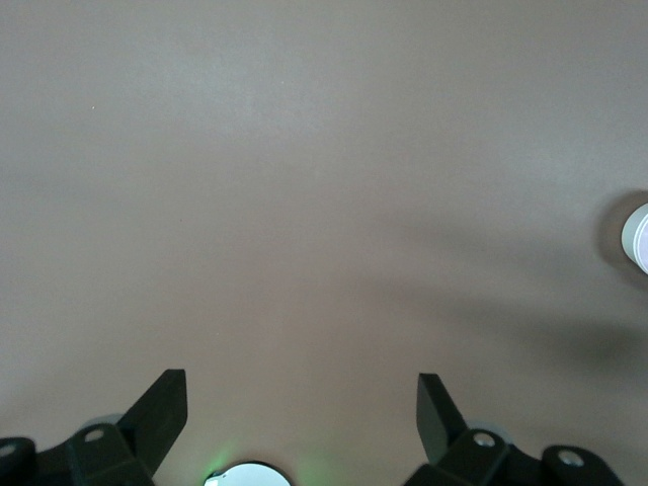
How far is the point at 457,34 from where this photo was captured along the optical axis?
52.1cm

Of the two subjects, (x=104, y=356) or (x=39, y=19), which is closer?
(x=39, y=19)

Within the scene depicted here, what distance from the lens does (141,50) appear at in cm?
55.3

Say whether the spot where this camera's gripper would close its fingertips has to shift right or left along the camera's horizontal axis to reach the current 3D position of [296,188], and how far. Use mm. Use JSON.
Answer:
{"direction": "left", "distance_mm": 35}

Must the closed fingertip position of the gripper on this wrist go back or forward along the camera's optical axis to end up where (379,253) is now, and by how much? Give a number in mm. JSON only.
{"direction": "forward", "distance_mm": 430}

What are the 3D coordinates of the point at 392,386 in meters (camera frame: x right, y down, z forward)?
(0.107, 0.227, 0.640)

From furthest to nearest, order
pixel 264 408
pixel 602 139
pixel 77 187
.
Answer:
pixel 264 408
pixel 77 187
pixel 602 139

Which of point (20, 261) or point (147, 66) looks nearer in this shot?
point (147, 66)

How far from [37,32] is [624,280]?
3.037 feet

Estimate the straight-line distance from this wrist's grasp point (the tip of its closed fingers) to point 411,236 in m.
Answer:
0.45

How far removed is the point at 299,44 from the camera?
0.54 m

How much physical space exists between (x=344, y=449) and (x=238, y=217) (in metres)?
0.43

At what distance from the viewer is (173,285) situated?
2.064ft

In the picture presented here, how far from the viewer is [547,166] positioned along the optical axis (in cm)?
55.0

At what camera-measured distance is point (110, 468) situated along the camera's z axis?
9.1 centimetres

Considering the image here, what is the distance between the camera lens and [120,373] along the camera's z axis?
2.205 feet

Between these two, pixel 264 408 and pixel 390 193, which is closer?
pixel 390 193

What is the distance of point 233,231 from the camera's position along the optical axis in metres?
0.60

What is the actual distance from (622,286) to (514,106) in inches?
12.30

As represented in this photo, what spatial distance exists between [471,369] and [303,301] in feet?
0.95

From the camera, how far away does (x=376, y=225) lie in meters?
0.58

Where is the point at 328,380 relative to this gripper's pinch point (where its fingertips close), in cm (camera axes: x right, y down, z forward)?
(1.3, 15.7, 48.2)

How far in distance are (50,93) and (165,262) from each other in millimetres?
299

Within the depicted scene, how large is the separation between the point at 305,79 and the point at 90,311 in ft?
1.67

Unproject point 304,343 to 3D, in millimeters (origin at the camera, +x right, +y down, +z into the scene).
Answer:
(-37, 156, 635)

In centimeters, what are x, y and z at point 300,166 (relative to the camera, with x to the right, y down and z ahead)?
(-3.9, -11.8, 57.4)

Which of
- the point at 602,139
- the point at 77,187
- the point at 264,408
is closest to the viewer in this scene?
the point at 602,139
